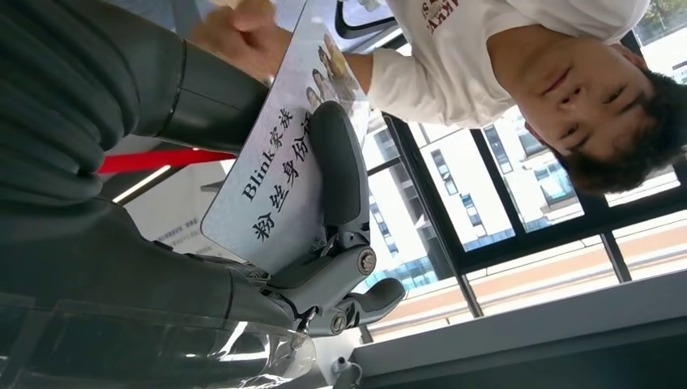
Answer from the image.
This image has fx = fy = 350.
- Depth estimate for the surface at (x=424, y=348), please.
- 339.9 centimeters.
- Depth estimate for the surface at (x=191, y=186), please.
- 341.6 centimeters.
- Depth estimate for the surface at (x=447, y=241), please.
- 362.2 centimeters.
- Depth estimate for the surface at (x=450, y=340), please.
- 328.8 centimeters.
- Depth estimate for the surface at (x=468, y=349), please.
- 322.7 centimeters.
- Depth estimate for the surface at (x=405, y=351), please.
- 348.6 centimeters.
